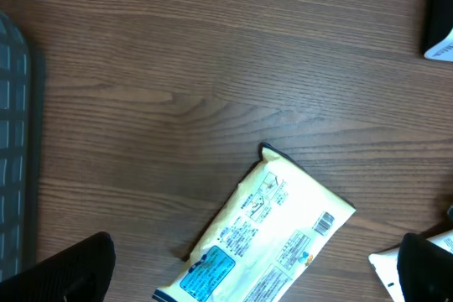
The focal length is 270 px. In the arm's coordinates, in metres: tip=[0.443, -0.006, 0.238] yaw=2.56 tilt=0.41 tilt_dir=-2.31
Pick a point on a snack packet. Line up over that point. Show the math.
Snack packet: at (281, 216)
Where the gripper would land: (237, 168)
Error right in the image ≈ 0.052 m
Error up in the image ≈ -0.053 m
Image right, in the arm's axes = (cos(yaw), sin(yaw)) = (cos(2.56), sin(2.56)) = (-0.836, 0.549)
Image up, in the arm's axes = (-sin(yaw), cos(yaw)) = (-0.549, -0.836)
Move = error right × image right + error up × image up = 0.052 × (-0.836, 0.549) + (-0.053) × (-0.549, -0.836) = (-0.014, 0.073) m
Target = tip + move = (0.443, -0.006) + (-0.014, 0.073) = (0.429, 0.067) m
Distance to move = √((-0.014)² + 0.073²) = 0.074 m
Lined up already (within 0.02 m)? 0.074 ≥ 0.02, so no
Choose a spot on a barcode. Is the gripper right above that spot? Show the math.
Barcode: at (326, 221)
Where the gripper would land: (237, 168)
Error right in the image ≈ 0.102 m
Error up in the image ≈ -0.055 m
Image right, in the arm's axes = (cos(yaw), sin(yaw)) = (cos(2.56), sin(2.56)) = (-0.836, 0.549)
Image up, in the arm's axes = (-sin(yaw), cos(yaw)) = (-0.549, -0.836)
Move = error right × image right + error up × image up = 0.102 × (-0.836, 0.549) + (-0.055) × (-0.549, -0.836) = (-0.055, 0.102) m
Target = tip + move = (0.443, -0.006) + (-0.055, 0.102) = (0.388, 0.096) m
Distance to move = √((-0.055)² + 0.102²) = 0.116 m
Lined up (within 0.02 m)? 0.116 ≥ 0.02, so no
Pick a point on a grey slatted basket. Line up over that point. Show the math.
Grey slatted basket: at (13, 59)
Where the gripper would land: (237, 168)
Error right in the image ≈ -0.213 m
Error up in the image ≈ 0.109 m
Image right, in the arm's axes = (cos(yaw), sin(yaw)) = (cos(2.56), sin(2.56)) = (-0.836, 0.549)
Image up, in the arm's axes = (-sin(yaw), cos(yaw)) = (-0.549, -0.836)
Move = error right × image right + error up × image up = -0.213 × (-0.836, 0.549) + 0.109 × (-0.549, -0.836) = (0.118, -0.208) m
Target = tip + move = (0.443, -0.006) + (0.118, -0.208) = (0.561, -0.214) m
Distance to move = √(0.118² + (-0.208)²) = 0.239 m
Lined up already (within 0.02 m)? 0.239 ≥ 0.02, so no
